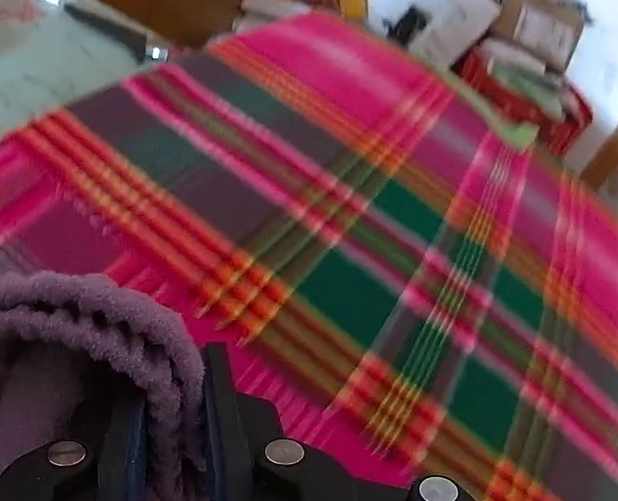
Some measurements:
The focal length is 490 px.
**please estimate depth for the surface at (201, 372)
Give it in cm. A rough figure will do. Just the number.**
10

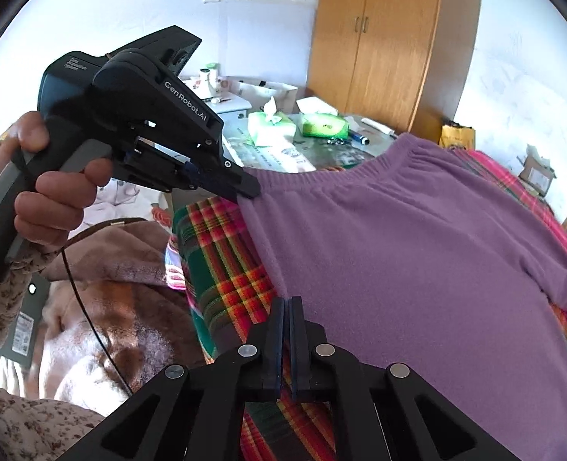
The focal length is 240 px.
**please estimate depth for the surface at (218, 108)
Give it in cm. A rough figure will do. Just the number.**
79

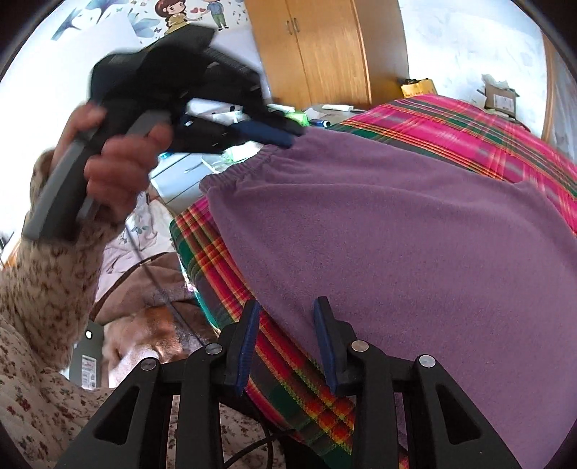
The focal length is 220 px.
**please estimate depth for the surface at (155, 308)
Give it in cm. A rough figure will do. Just the number.**
47

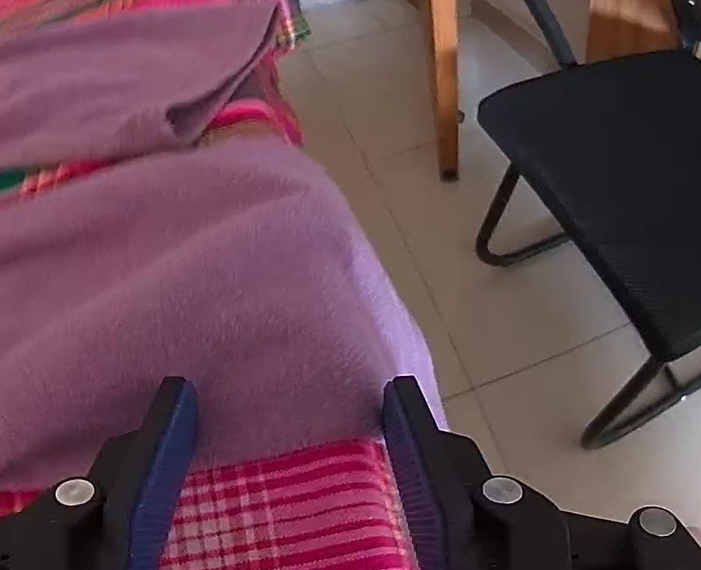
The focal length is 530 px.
**please estimate depth for the surface at (478, 77)
Give it in cm. A rough figure will do. Just the number.**
135

